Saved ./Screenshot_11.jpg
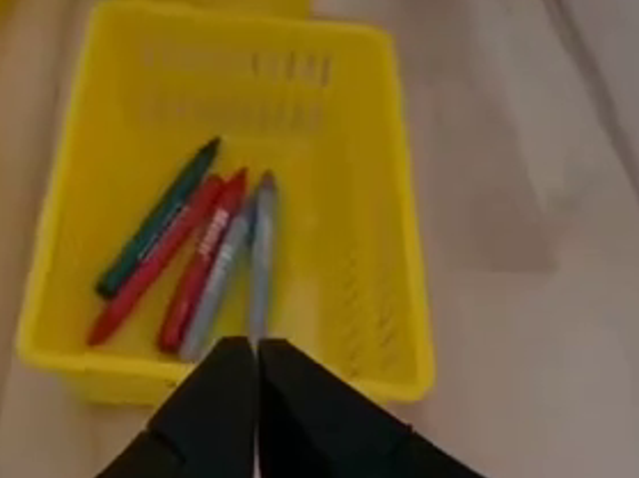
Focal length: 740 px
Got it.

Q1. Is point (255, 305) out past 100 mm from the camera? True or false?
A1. true

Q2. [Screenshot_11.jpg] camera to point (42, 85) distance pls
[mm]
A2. about 317 mm

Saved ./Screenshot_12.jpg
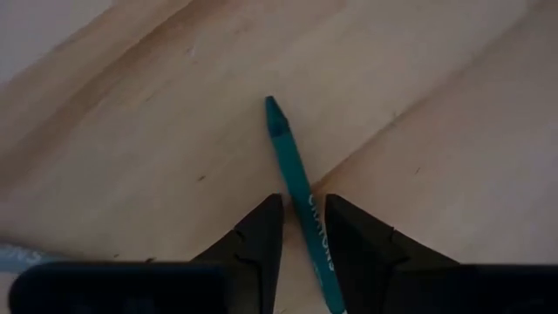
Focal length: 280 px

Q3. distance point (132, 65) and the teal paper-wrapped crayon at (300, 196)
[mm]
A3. about 72 mm

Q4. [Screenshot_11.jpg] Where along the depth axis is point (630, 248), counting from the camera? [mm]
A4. about 330 mm

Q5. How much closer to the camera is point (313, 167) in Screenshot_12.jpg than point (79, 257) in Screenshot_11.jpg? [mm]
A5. 136 mm

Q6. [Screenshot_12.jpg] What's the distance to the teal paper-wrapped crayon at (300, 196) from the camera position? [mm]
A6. about 105 mm

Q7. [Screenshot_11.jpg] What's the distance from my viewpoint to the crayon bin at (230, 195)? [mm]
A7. about 290 mm

